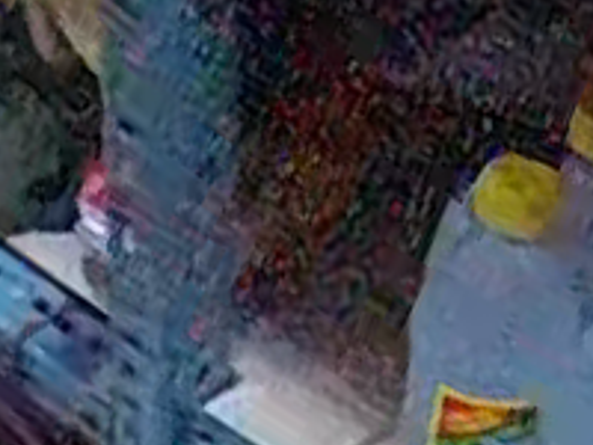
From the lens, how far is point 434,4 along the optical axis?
22.44 inches

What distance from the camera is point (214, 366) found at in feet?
2.574

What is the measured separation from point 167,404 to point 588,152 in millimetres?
291

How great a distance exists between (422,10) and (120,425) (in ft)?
1.045

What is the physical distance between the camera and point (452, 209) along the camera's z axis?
634mm

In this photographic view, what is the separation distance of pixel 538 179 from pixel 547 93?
0.043 m

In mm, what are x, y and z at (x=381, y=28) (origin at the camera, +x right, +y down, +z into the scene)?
(29, -66, 596)

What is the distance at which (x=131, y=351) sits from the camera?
80.1 centimetres

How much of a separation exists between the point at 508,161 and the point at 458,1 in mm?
68

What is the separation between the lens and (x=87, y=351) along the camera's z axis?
32.73 inches

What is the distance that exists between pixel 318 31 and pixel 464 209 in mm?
82

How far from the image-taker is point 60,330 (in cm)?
84.5

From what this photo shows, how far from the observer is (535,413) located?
2.164 feet

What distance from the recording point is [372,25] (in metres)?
0.600

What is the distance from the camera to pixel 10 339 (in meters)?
0.853

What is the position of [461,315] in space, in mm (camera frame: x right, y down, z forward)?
(62, 35, 660)

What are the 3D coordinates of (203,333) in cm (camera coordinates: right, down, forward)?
(-4.2, 4.9, 78.1)

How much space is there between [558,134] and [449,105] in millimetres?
43
